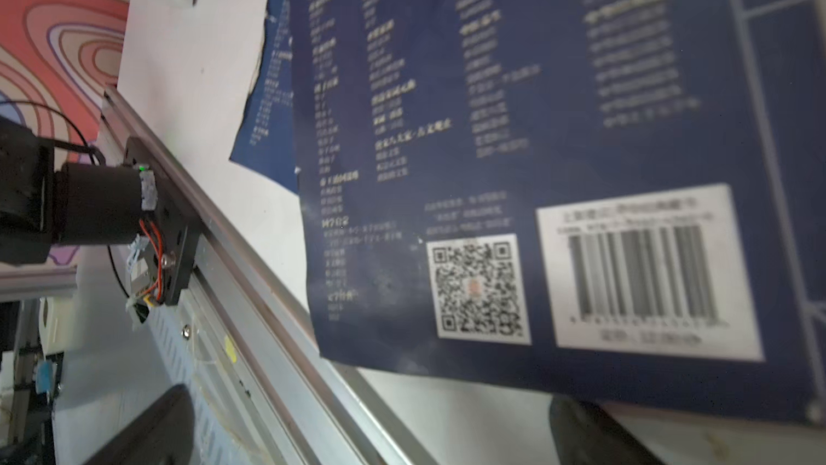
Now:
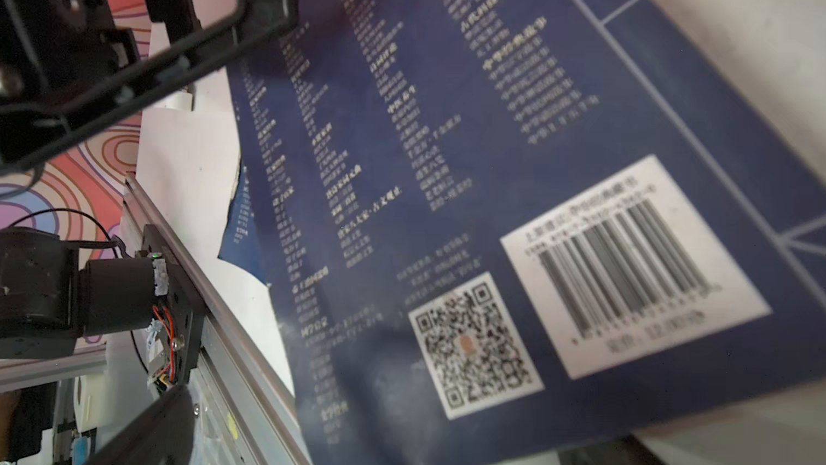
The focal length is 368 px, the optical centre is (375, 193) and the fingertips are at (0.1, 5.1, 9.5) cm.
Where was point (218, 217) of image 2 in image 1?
[227, 119]
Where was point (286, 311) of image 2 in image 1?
[311, 198]
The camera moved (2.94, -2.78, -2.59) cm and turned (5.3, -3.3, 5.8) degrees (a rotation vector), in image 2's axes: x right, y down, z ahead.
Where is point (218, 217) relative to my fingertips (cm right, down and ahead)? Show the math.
In image 1: (227, 119)
Lens distortion: small, but non-square pixels can throw off triangulation
Depth ≈ 28.5 cm
Right of the camera ≈ -12.1 cm
Down from the camera ≈ 1.7 cm
From the fingertips = (right, down, depth) − fingertips = (-12.1, 1.7, 28.5) − (0.1, 5.1, 9.5) = (-12.2, -3.4, 19.0) cm
Would the fingertips close on that exact spot? no
